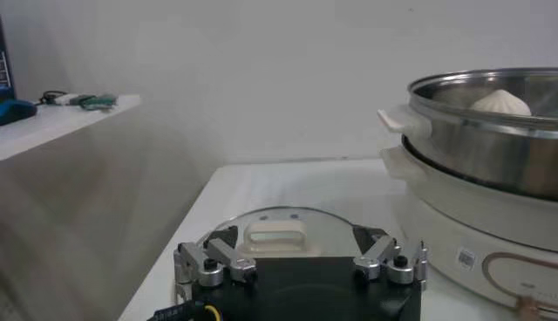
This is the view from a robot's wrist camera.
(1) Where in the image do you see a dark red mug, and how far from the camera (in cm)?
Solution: This photo doesn't show any dark red mug.
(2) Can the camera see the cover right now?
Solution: Yes.
